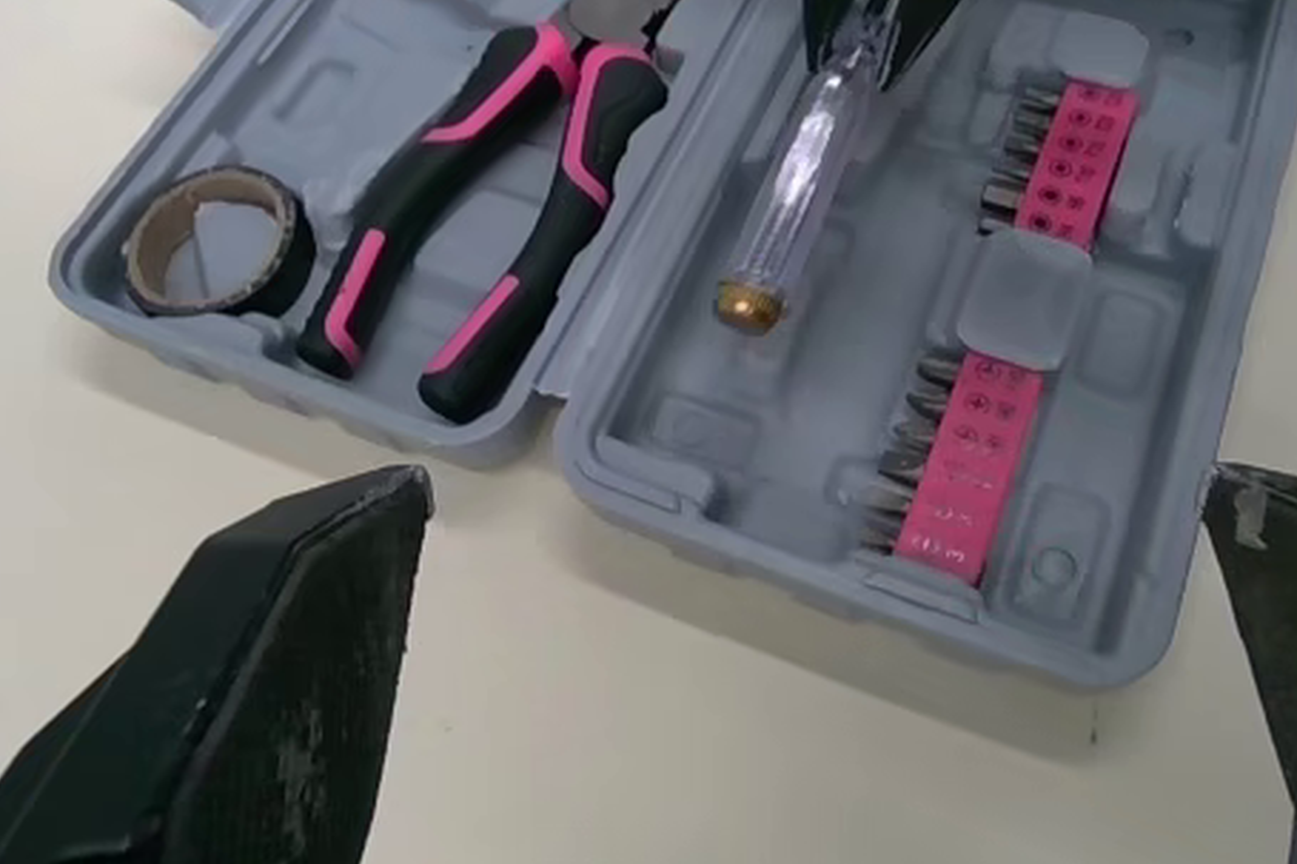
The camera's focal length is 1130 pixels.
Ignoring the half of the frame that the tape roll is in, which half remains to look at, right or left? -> right
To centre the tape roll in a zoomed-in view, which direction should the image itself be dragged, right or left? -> right
